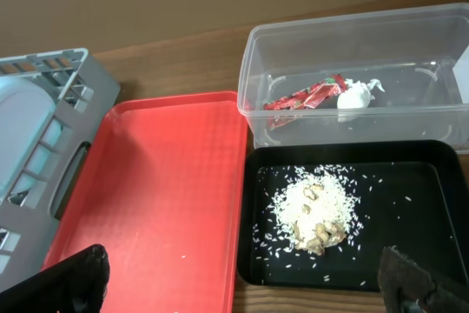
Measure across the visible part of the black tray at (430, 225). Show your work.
True size ~ 18.5 cm
Edge pixels: (367, 290), (374, 143)
Size in the image = sqrt((374 - 367)**2 + (290 - 143)**2) = 147 px
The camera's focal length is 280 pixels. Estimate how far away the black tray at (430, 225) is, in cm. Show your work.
Depth = focal length * true size / size in the image = 280 * 18.5 / 147 = 35.2 cm
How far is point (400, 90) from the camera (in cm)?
44.9
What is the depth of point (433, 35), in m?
0.418
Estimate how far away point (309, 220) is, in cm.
37.0
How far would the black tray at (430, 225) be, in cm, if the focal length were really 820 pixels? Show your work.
Depth = focal length * true size / size in the image = 820 * 18.5 / 147 = 103.2 cm
